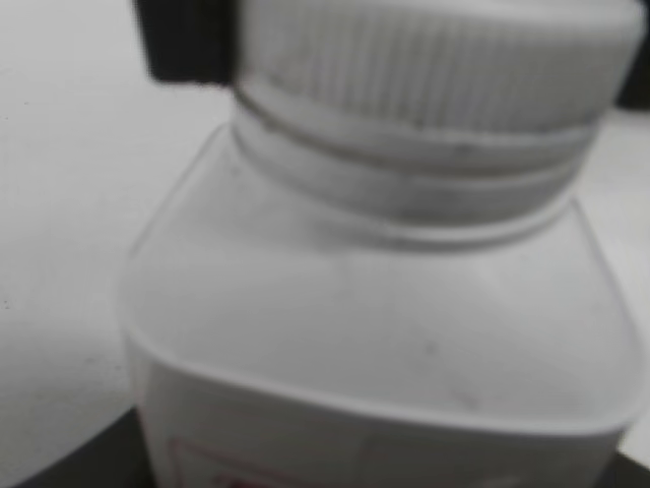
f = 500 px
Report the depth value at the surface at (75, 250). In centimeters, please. Roughly 19.1 centimeters.
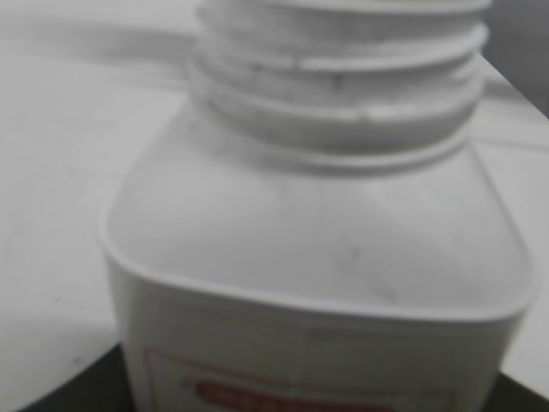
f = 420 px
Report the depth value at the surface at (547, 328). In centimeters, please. Roughly 16.0 centimeters.
